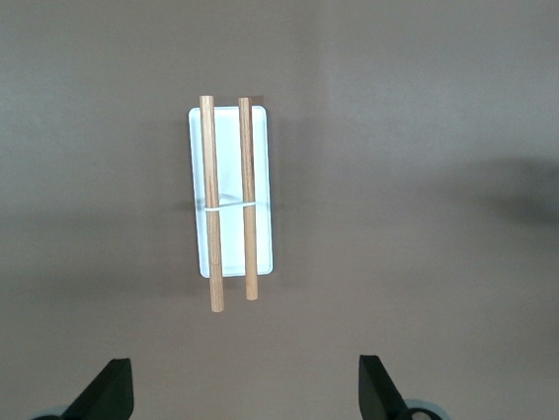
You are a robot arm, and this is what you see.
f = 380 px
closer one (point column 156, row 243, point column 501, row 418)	Point column 156, row 243
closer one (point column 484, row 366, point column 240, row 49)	Point column 240, row 49
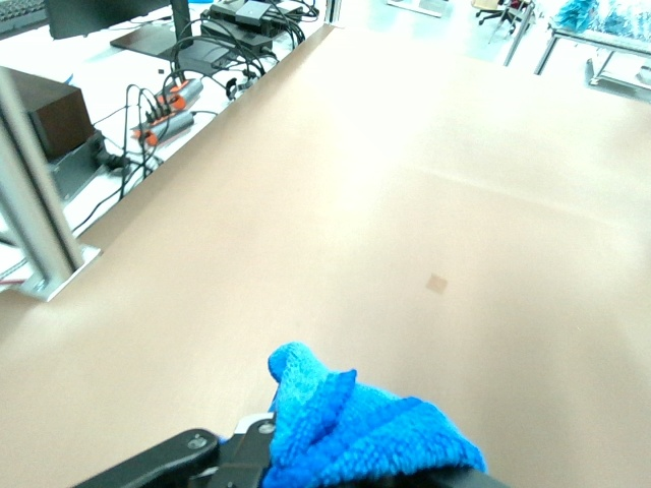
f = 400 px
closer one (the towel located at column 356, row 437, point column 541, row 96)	The towel located at column 356, row 437
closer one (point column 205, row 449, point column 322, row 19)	Point column 205, row 449
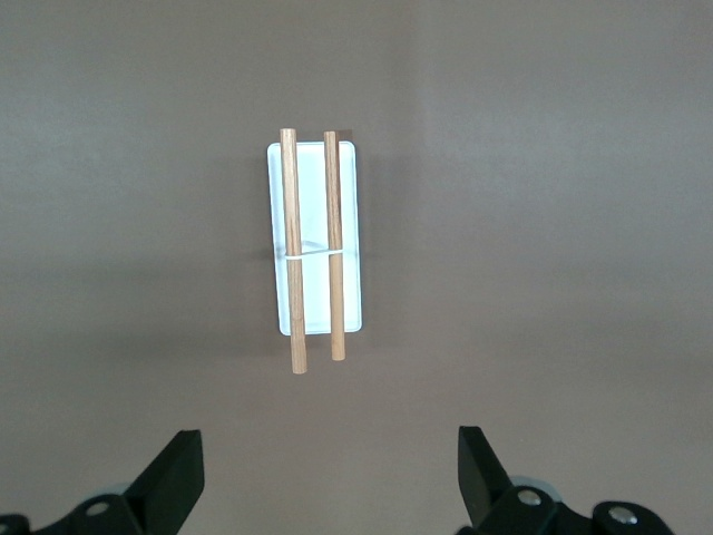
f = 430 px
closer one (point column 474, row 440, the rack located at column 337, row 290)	Point column 474, row 440
